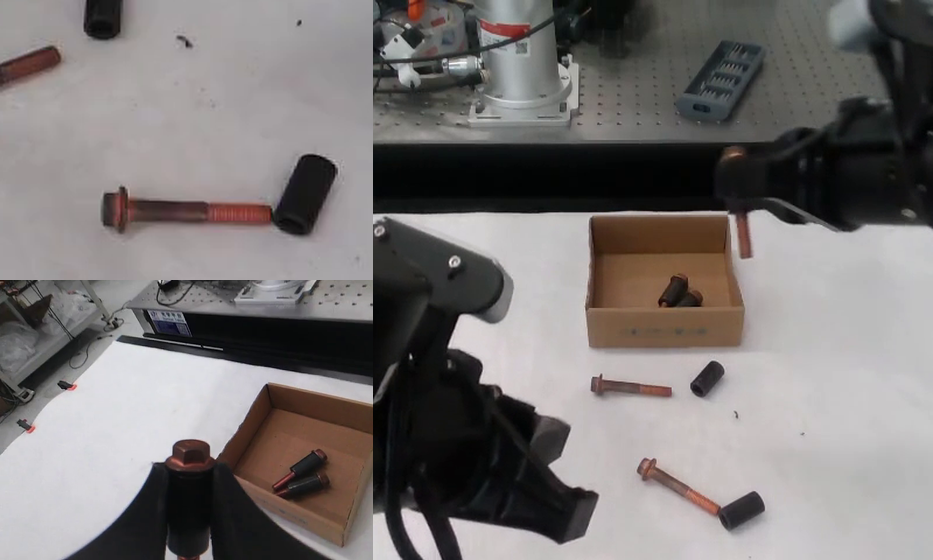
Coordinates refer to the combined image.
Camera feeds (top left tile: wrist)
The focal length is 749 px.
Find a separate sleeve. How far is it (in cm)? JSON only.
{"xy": [102, 2], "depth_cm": 35.0}
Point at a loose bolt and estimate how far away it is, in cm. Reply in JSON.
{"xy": [191, 210], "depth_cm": 31.6}
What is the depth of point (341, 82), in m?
0.357
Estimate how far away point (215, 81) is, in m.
0.352
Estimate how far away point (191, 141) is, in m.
0.339
